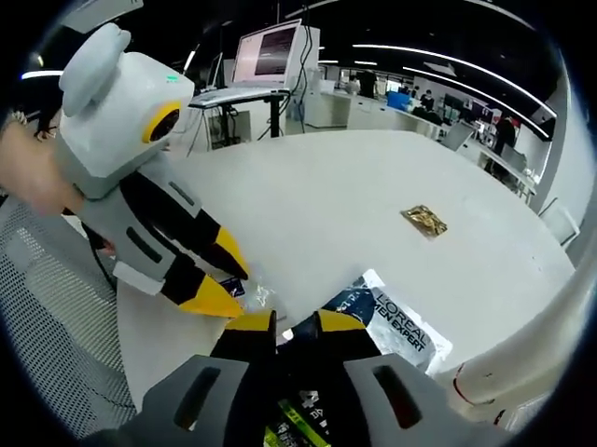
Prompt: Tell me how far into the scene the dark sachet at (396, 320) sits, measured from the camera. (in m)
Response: 0.137 meters

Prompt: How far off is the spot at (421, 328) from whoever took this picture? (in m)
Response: 0.130 meters

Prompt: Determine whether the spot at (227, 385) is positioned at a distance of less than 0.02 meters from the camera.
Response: no

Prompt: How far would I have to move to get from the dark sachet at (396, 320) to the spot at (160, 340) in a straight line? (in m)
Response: 0.199 meters

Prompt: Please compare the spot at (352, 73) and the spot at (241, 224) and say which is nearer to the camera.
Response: the spot at (241, 224)

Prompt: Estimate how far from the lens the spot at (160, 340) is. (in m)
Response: 0.115 meters

